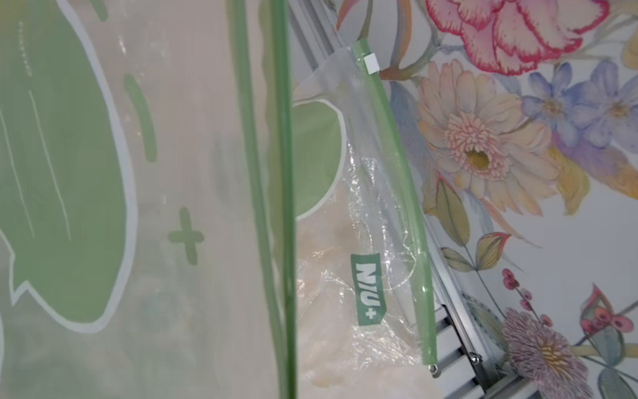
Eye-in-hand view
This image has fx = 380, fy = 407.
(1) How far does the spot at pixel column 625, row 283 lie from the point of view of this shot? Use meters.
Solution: 0.269 m
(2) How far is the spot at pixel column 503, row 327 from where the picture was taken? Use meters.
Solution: 0.393 m
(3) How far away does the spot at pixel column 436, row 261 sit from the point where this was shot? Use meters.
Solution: 0.421 m
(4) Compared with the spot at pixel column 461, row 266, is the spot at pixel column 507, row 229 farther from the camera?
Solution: no
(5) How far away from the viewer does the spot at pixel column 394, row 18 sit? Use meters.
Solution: 0.356 m
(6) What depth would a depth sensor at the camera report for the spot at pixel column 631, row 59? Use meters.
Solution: 0.218 m
